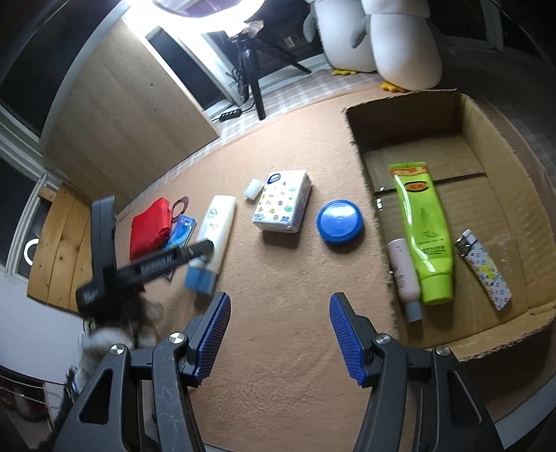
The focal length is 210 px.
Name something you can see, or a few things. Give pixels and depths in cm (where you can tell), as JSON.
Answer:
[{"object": "tissue pack", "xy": [281, 202], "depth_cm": 24.0}, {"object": "patterned lighter", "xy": [485, 269]}, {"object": "pink bottle", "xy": [403, 271], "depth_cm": 15.5}, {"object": "green tube", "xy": [422, 229], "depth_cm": 16.3}, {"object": "cardboard box", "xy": [469, 115]}, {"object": "blue round lid", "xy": [340, 221], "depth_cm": 21.6}]

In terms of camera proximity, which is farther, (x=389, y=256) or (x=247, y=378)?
(x=247, y=378)

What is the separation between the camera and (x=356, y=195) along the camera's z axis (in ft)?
0.764

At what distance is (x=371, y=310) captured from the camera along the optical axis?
182mm

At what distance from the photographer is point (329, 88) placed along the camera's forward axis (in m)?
0.341

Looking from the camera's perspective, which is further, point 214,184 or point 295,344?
point 214,184

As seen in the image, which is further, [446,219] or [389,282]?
[446,219]

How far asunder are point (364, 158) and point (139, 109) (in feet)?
1.595

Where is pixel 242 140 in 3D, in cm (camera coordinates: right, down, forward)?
(-7.1, -19.5, 38.2)

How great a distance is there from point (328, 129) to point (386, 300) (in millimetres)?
256

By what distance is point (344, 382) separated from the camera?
6.50 inches

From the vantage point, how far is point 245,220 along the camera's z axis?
0.297 metres

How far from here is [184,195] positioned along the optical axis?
406mm

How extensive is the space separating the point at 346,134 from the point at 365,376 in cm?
30.4

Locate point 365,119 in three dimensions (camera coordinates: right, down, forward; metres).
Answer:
(0.103, -0.144, 0.210)

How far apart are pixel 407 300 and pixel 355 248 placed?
80 mm

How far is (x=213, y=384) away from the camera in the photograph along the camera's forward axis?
22.2 centimetres

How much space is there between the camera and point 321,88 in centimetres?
35.3
